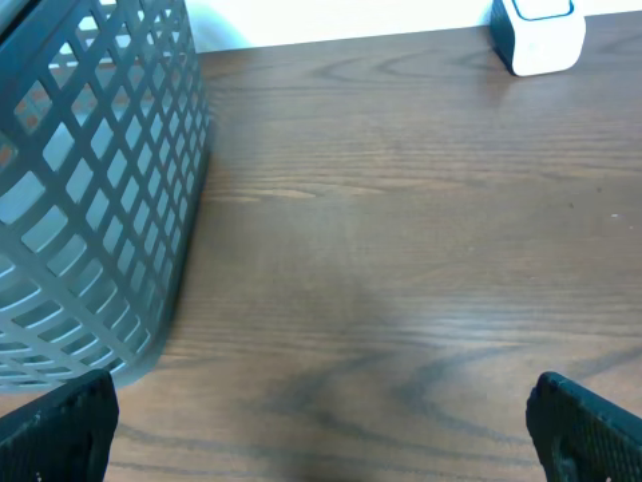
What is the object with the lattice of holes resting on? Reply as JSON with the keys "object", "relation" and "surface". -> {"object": "basket", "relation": "on", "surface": "wooden tabletop"}
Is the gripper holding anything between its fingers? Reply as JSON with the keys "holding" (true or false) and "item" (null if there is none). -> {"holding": false, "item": null}
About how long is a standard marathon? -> About 42.2 kilometres
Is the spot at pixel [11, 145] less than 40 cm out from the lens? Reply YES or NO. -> YES
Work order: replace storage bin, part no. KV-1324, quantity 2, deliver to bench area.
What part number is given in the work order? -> The part number is KV-1324.
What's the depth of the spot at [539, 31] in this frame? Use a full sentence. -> Measured from the camera, the spot at [539, 31] is 52.5 cm away.
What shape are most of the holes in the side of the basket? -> Diamond-like, with rounded corners
